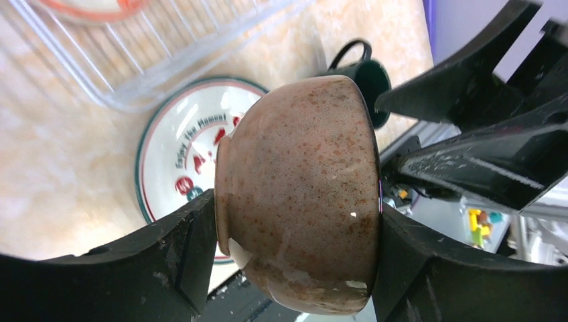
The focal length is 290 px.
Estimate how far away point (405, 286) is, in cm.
8.8
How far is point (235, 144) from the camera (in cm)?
12.6
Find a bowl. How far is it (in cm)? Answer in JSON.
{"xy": [299, 187], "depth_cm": 10.9}
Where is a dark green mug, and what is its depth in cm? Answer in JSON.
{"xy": [366, 70], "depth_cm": 37.8}
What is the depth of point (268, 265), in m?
0.11
